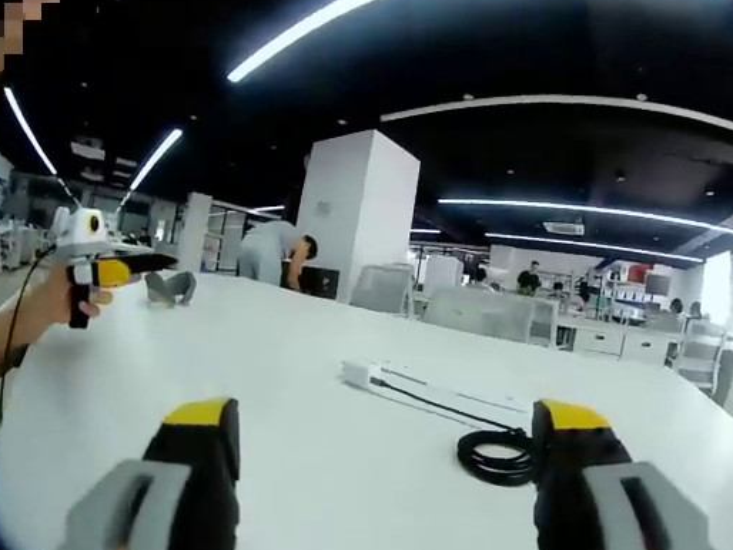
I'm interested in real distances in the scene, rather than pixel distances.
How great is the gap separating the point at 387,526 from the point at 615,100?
314.4 cm

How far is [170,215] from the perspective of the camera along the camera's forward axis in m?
5.64

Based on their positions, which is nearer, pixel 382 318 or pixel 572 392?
pixel 572 392

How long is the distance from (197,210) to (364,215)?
4480 mm

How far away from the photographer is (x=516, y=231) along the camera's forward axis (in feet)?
17.16

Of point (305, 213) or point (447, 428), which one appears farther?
point (305, 213)

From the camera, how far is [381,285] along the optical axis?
2.38 meters

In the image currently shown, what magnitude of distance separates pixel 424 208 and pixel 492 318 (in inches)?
179.37

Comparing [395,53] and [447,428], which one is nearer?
[447,428]

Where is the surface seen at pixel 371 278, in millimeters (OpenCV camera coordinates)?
(41, 29, 2465)

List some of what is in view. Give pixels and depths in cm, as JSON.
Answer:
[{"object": "adapter", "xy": [365, 376], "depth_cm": 41.2}, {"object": "coil", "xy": [496, 458], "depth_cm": 22.1}, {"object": "white power strip", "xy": [461, 392], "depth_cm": 42.6}]

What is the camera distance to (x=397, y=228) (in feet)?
12.47

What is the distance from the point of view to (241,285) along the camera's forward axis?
4.840ft

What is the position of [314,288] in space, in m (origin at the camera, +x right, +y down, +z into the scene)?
(-0.549, 0.142, 3.142)

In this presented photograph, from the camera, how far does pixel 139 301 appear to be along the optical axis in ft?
2.17

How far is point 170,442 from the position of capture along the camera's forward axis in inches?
2.76

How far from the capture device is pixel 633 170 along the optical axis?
2586mm

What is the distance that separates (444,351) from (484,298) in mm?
481
